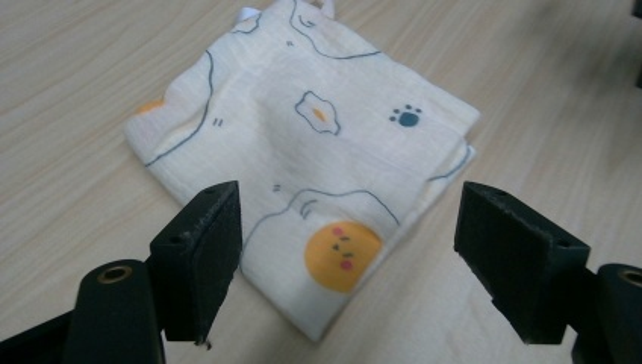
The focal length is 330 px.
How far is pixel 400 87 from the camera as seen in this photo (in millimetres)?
192

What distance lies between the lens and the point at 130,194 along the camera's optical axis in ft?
0.554

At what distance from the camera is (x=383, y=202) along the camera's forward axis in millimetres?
157

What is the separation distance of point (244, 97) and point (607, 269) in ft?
0.553

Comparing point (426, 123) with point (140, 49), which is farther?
point (140, 49)

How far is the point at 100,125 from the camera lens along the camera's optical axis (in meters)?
0.187

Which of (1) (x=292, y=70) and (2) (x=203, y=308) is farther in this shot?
(1) (x=292, y=70)

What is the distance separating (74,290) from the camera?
14.6 cm

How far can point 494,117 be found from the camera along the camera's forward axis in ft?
0.679

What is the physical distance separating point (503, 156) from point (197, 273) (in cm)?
18.7

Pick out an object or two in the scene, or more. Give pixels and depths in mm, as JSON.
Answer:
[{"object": "cloth", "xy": [318, 128], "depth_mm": 176}]

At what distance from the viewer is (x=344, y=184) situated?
0.528 ft

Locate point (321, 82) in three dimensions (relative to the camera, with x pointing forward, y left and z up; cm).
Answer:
(19.5, -0.1, 5.9)

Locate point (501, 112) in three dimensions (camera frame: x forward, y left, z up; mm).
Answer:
(209, -117, 44)

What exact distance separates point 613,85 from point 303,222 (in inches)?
9.42

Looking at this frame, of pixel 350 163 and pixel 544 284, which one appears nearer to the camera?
pixel 544 284

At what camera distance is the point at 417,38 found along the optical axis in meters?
0.238
